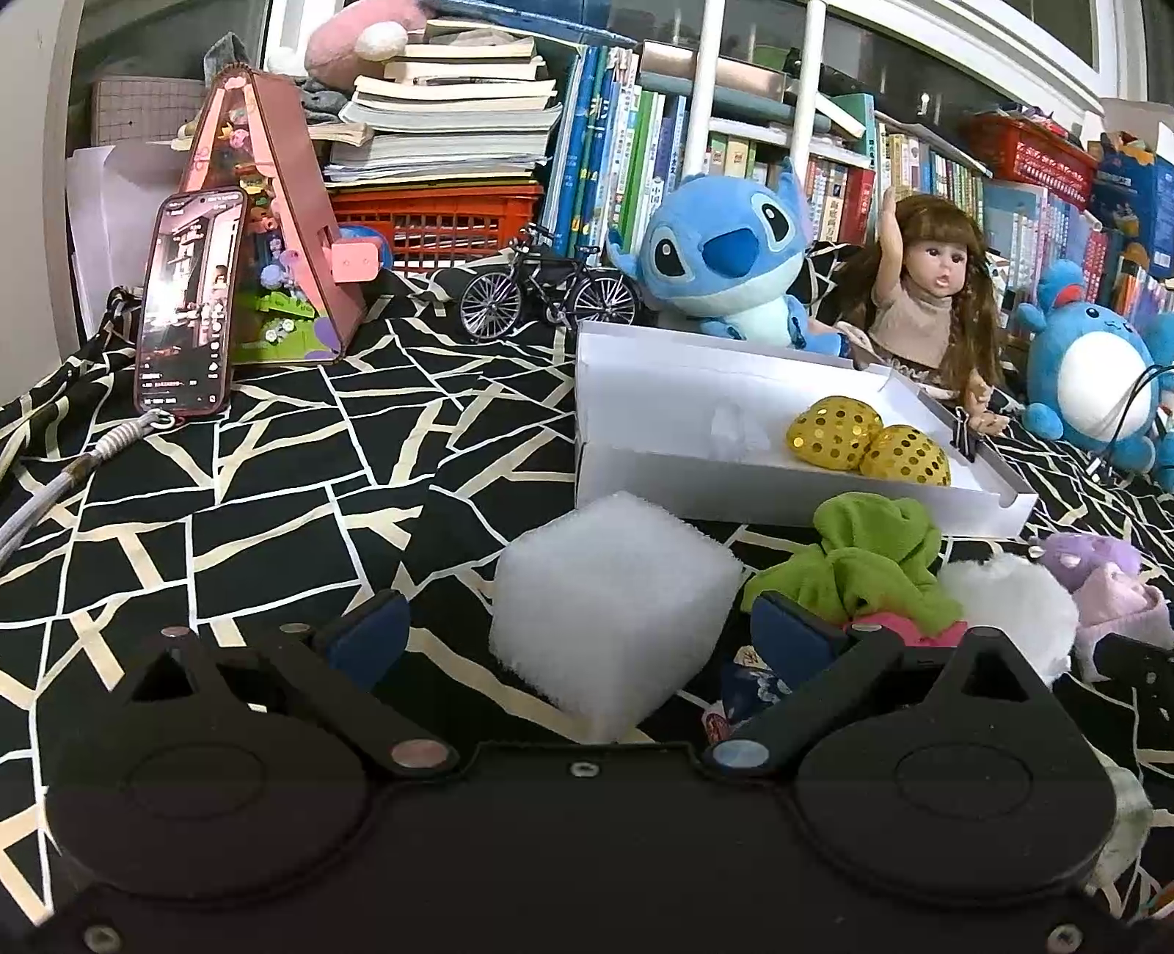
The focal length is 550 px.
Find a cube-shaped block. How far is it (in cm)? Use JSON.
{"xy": [613, 601], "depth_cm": 14.7}
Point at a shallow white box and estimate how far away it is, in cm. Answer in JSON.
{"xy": [658, 395], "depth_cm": 39.8}
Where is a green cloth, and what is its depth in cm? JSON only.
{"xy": [870, 564], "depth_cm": 16.4}
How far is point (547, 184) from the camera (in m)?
0.498
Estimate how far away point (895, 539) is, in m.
0.188
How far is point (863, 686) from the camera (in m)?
0.070
